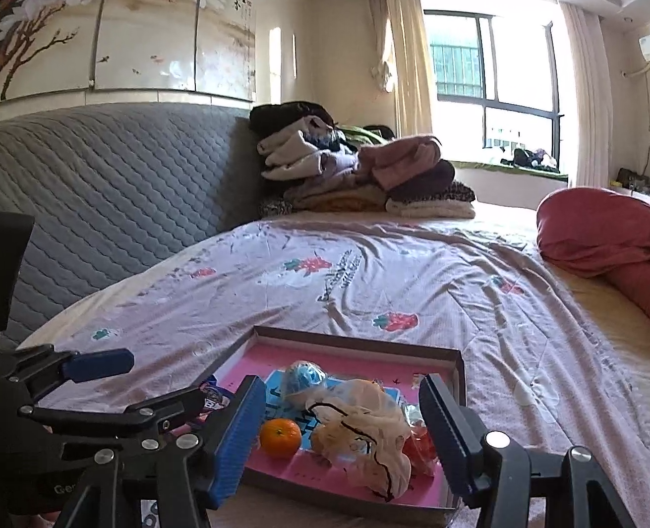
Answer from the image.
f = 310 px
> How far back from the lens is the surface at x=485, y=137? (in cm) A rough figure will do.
288 cm
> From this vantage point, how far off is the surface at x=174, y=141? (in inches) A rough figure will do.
39 in
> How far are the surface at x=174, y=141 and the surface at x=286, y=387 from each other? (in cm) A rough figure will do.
106 cm
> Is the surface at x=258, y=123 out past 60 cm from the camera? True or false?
True
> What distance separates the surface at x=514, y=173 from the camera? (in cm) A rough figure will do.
235 cm
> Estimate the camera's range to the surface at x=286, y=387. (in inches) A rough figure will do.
12 in
